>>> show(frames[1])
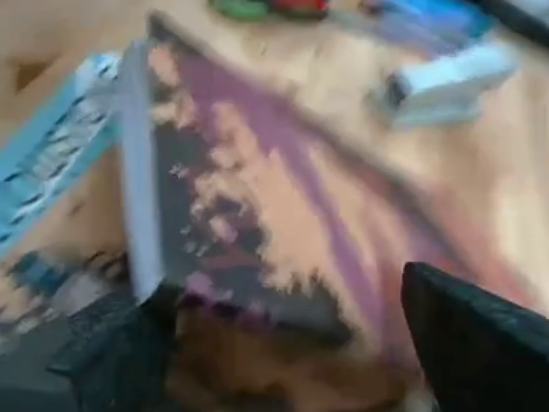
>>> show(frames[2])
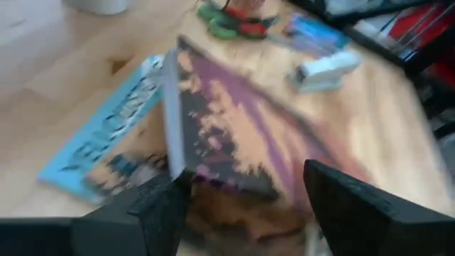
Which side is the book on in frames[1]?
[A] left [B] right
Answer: A
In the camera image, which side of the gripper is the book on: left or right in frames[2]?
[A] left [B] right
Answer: A
